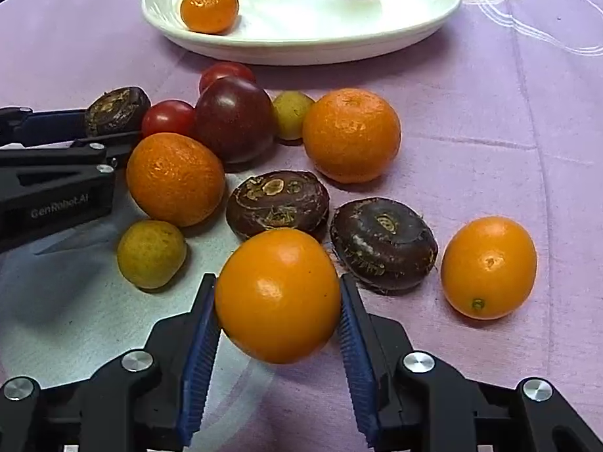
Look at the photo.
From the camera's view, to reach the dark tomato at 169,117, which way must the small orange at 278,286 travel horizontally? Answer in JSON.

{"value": "left"}

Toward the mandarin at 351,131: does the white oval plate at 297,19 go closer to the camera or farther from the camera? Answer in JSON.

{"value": "closer"}

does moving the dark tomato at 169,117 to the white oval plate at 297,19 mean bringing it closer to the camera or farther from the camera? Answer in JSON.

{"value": "farther"}

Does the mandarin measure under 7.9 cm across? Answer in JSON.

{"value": true}

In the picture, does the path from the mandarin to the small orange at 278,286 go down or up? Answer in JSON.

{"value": "down"}

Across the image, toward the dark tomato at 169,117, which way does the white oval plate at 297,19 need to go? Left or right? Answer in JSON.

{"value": "left"}

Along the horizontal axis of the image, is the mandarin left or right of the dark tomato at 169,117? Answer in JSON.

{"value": "right"}

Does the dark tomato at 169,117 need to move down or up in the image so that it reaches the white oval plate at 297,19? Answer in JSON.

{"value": "up"}

